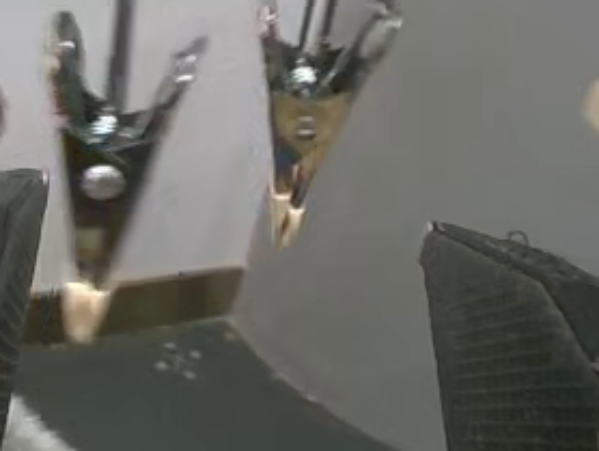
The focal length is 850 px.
How far back from the lens is the spot at 481,417? -> 0.092 m
How far back from the lens is the spot at 462,426? -> 0.097 m
How far back from the lens is the spot at 434,272? -> 0.109 m
